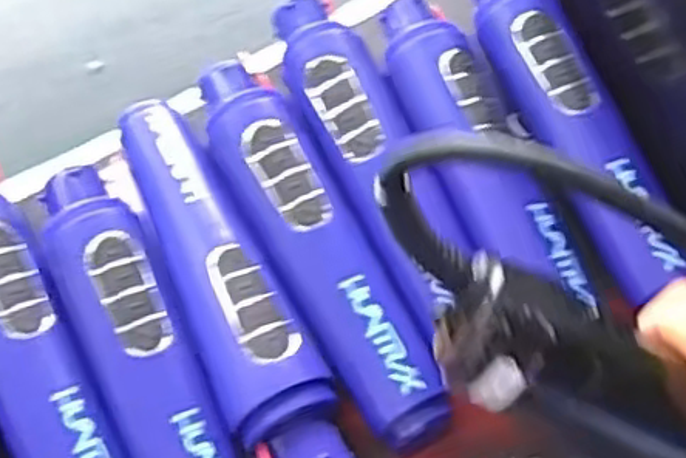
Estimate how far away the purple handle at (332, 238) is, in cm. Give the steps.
Opposite edges: (213, 67), (428, 442)
True size ~ 17.2 cm
Apparent size = sqrt((428 - 213)**2 + (442 - 67)**2) = 432 px
Focal length ~ 930 px
Depth = focal length * true size / apparent size = 930 * 17.2 / 432 = 37.0 cm
